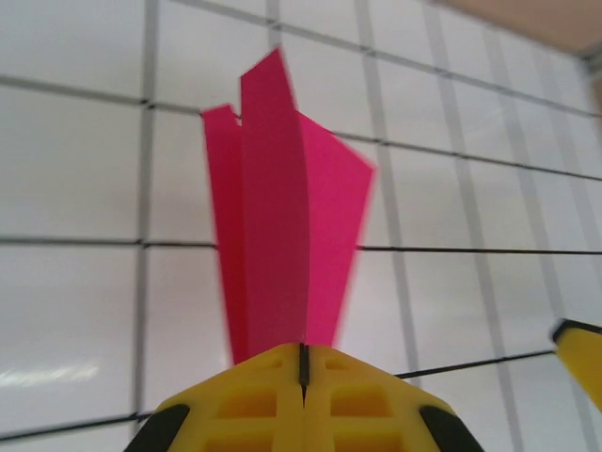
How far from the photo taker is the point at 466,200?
0.369 metres

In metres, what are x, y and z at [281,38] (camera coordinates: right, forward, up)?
(-0.015, 0.324, 0.166)

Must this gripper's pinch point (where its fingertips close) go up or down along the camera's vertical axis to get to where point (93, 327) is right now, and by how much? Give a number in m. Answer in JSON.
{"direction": "down", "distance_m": 0.022}

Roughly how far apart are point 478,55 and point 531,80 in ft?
0.322

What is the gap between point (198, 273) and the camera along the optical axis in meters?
0.242

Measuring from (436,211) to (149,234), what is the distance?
25.2cm

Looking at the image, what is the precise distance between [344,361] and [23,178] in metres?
0.224

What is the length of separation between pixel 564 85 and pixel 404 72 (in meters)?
0.303

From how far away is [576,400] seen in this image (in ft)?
1.179

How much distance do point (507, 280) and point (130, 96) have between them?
1.207 feet

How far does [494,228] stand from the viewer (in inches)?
14.78

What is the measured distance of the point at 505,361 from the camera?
33.6 centimetres

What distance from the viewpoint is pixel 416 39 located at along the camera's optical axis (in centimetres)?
40.5

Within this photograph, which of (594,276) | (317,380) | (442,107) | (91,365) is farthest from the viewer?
(594,276)

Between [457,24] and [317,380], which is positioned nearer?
[317,380]

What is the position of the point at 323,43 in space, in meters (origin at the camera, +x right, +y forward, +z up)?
(0.022, 0.343, 0.171)

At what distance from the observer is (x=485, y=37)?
0.466 meters

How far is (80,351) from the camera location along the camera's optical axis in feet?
0.670

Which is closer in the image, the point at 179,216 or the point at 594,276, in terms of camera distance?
the point at 179,216

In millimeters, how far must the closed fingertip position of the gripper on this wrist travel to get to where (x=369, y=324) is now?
203

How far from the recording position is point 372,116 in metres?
0.346

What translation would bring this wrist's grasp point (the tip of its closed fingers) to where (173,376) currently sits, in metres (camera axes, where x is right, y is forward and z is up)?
(-0.076, 0.127, -0.054)

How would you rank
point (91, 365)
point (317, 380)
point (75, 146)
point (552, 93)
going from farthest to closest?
point (552, 93) > point (75, 146) > point (91, 365) > point (317, 380)

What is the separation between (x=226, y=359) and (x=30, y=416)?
10.3 cm

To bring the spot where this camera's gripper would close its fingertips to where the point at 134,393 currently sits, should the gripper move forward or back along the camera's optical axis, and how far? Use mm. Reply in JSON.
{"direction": "forward", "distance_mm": 116}

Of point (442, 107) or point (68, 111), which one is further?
point (442, 107)

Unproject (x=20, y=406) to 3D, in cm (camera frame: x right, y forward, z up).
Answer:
(-14.2, 18.8, -9.1)
